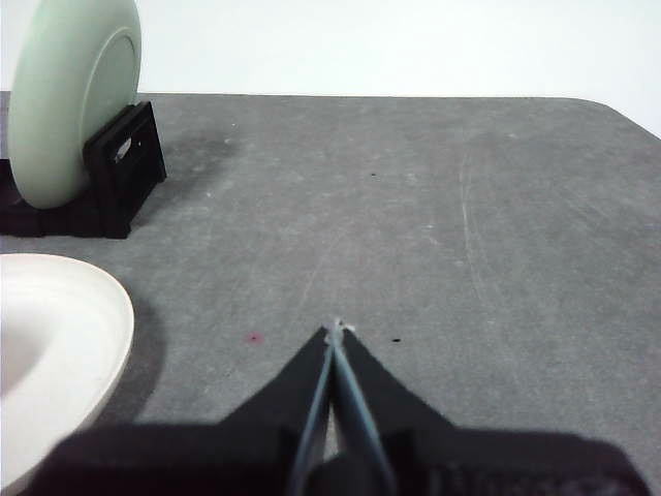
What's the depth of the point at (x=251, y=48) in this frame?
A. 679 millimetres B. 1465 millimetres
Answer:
A
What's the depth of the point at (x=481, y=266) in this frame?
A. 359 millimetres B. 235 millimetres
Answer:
A
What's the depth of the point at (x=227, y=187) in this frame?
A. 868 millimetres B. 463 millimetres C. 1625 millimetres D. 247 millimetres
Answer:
B
